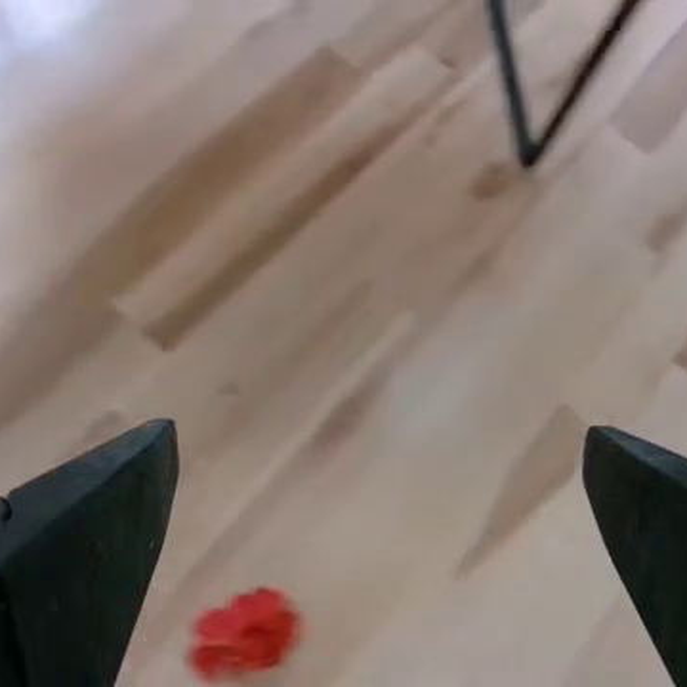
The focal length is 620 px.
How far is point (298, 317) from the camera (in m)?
0.358
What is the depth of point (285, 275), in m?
0.366
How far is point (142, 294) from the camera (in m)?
0.353
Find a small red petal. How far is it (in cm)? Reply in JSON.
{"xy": [245, 630], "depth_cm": 29.8}
